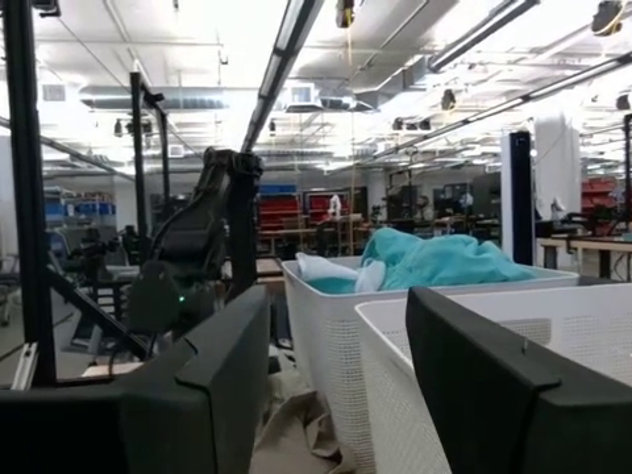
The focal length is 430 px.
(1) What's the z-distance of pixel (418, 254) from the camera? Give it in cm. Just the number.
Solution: 49.4
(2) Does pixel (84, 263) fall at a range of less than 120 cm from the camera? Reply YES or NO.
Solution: NO
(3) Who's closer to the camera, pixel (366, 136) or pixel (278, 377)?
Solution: pixel (278, 377)
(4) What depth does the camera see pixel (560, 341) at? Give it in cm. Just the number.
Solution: 38.8
